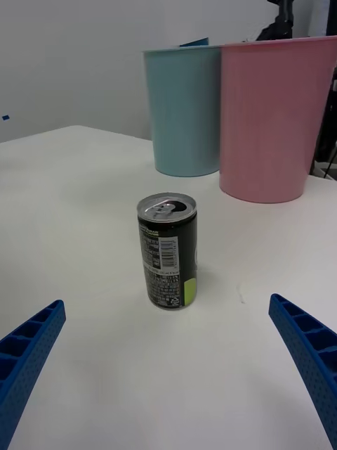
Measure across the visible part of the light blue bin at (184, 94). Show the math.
Physical size ≈ 21.8 cm
Opposite edges: (182, 48), (182, 176)
Apparent size = 176 - 48 = 128 px
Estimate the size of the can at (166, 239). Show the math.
Physical size ≈ 11.1 cm
Opposite edges: (166, 193), (166, 308)
Apparent size = 308 - 193 = 115 px
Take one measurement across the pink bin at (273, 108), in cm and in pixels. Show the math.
Physical size ≈ 22.0 cm
Opposite edges: (277, 202), (279, 41)
Apparent size = sqrt((279 - 277)^2 + (202 - 41)^2) = 161 px
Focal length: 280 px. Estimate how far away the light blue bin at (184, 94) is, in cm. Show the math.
Distance from the camera = focal length * physical size / apparent size = 280 * 21.8 / 128 = 47.7 cm
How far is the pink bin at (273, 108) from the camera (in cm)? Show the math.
Distance from the camera = focal length * physical size / apparent size = 280 * 22.0 / 161 = 38.3 cm
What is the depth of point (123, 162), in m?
0.66
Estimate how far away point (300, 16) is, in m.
2.94
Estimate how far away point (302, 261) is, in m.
0.32
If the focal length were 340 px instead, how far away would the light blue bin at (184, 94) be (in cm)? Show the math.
Distance from the camera = focal length * physical size / apparent size = 340 * 21.8 / 128 = 57.9 cm
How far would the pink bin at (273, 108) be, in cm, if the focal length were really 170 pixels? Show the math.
Distance from the camera = focal length * physical size / apparent size = 170 * 22.0 / 161 = 23.2 cm
